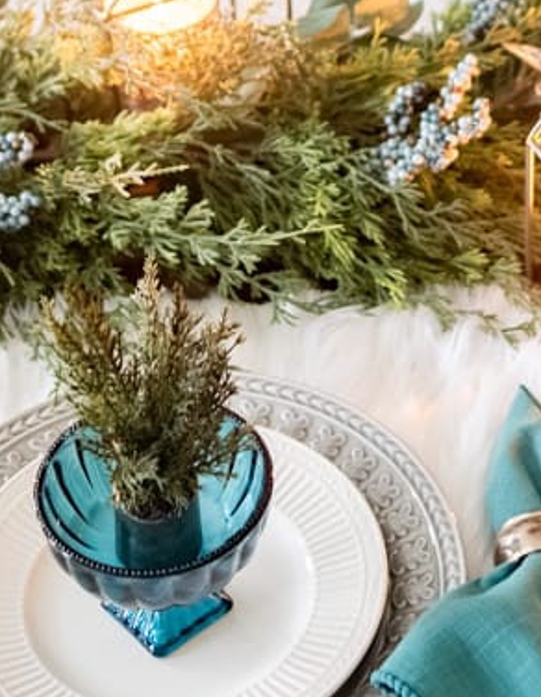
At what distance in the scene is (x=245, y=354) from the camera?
1058 mm

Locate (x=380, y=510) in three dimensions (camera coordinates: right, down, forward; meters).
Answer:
(0.05, 0.08, 0.95)

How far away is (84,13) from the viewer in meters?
1.17

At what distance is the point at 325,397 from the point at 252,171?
0.18m

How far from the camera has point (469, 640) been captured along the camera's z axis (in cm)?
83

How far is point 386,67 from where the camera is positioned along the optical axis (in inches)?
45.8

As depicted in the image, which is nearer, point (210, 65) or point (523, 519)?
point (523, 519)

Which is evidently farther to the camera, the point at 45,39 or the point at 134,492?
the point at 45,39

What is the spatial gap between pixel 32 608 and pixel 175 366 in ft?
0.52

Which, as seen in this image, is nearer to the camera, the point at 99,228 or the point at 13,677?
the point at 13,677

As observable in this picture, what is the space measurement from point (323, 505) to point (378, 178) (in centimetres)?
25

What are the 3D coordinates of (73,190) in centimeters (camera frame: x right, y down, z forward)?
(-12, -9, 110)

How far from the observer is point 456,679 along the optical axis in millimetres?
816

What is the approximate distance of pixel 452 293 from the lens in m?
1.09

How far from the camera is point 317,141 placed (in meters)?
1.12

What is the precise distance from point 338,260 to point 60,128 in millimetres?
195

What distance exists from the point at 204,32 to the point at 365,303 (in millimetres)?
204

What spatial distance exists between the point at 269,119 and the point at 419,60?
0.11 m

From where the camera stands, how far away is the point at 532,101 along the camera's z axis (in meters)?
1.18

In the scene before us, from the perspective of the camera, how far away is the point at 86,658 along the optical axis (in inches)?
34.4

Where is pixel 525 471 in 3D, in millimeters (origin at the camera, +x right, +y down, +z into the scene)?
(126, 61, 942)
